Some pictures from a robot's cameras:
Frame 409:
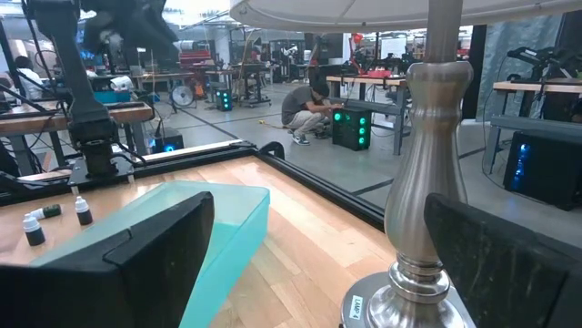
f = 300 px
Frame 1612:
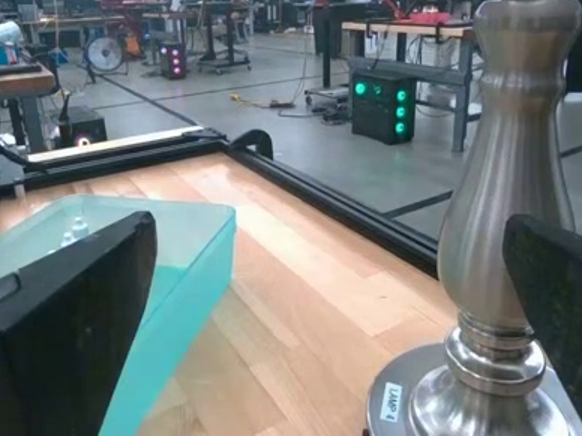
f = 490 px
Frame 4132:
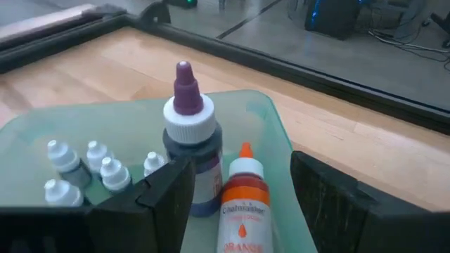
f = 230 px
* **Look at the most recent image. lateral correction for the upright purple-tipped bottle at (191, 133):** left 2.8 cm
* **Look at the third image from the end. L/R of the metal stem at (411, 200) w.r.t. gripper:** right
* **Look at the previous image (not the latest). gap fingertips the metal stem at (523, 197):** 12.7 cm
